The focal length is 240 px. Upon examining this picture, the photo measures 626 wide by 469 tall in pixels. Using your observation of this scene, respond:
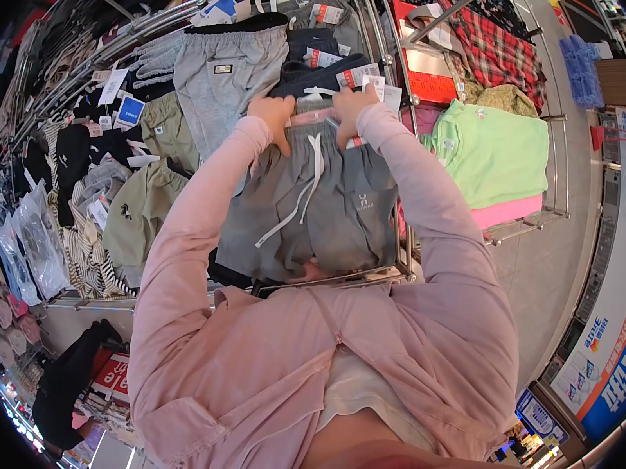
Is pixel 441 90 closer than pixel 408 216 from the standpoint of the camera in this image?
No

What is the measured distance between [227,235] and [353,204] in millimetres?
314

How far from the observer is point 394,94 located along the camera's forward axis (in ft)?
1.26

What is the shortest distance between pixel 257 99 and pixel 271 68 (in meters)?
0.09

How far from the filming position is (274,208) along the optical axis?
525 mm

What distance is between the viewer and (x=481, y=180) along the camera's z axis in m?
0.53

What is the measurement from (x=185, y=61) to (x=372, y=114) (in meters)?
0.41

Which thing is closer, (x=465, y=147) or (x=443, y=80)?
(x=443, y=80)

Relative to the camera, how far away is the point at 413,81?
16.47 inches

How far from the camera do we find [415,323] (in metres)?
0.27

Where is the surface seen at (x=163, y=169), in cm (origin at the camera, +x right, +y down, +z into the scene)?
(-33.1, -13.8, 44.2)

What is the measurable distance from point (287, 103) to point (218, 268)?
423mm

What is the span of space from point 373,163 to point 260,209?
26.0 centimetres

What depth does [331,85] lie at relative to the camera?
0.42m

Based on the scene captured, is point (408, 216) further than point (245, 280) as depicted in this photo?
No

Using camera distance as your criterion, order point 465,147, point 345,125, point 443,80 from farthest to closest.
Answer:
point 465,147, point 443,80, point 345,125

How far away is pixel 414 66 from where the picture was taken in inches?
15.52

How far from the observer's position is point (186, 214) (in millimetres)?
271

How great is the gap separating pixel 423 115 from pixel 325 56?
0.973ft

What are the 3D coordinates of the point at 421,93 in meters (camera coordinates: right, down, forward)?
(0.242, -0.311, 0.428)

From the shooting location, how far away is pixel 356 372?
0.658 ft

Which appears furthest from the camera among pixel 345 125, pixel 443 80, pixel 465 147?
pixel 465 147

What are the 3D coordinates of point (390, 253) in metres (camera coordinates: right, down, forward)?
(0.195, 0.049, 0.587)
